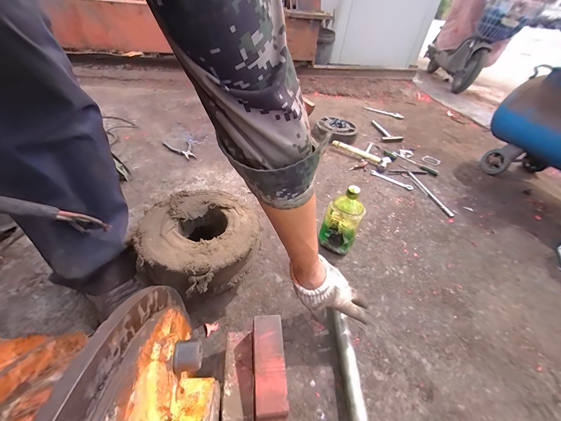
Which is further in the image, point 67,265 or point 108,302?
point 108,302

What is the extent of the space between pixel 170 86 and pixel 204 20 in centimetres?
172.3

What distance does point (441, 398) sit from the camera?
44.9 centimetres

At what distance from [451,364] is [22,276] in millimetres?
950

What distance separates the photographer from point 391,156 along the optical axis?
113.7 centimetres

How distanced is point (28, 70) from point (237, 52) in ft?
0.886

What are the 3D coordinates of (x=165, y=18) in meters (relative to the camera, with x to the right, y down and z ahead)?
(-0.087, -0.144, 0.179)

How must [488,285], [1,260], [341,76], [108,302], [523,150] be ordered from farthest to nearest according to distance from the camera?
1. [341,76]
2. [523,150]
3. [488,285]
4. [1,260]
5. [108,302]

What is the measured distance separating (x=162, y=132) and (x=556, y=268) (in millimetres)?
1570

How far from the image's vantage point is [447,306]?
1.931ft

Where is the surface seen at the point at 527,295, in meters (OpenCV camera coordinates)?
(0.651, 0.223, 0.628)

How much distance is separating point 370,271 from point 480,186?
0.761 m

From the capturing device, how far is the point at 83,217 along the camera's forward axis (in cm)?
39.5

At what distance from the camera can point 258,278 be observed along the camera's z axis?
0.605m

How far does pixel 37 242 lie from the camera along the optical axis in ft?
1.236

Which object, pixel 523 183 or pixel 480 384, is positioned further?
pixel 523 183

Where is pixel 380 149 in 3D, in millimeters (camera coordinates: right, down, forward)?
(516, -314, 1235)

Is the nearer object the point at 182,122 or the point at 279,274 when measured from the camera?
the point at 279,274

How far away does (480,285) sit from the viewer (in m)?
0.646

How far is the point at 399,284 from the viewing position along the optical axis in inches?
24.83

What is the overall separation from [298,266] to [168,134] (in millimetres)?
1061

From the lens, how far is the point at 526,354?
51.4cm

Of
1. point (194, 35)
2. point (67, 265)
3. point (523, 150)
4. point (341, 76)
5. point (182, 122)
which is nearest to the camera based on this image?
point (194, 35)
